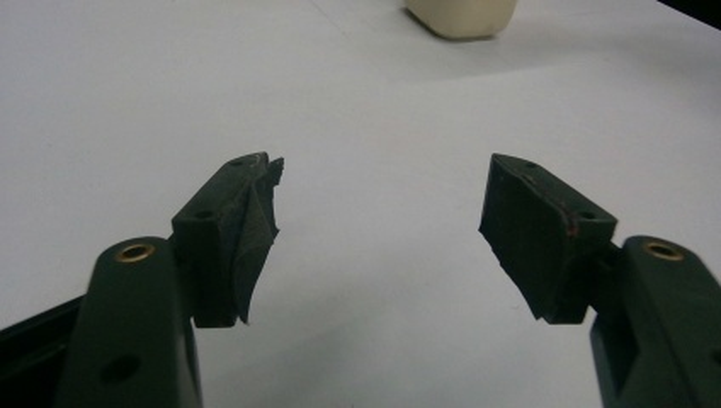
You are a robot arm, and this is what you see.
The spot at pixel (x=507, y=16) has a depth from the camera of 0.316 m.
The estimated distance from the spot at pixel (x=507, y=16) to the spot at pixel (x=298, y=155) is 0.245 m.
The estimated depth of the spot at pixel (x=298, y=155) from the camera is 0.189 m.
The depth of the spot at pixel (x=507, y=36) is 0.346 m.
From where the picture was taken, the spot at pixel (x=538, y=342) is about 0.144 m away.
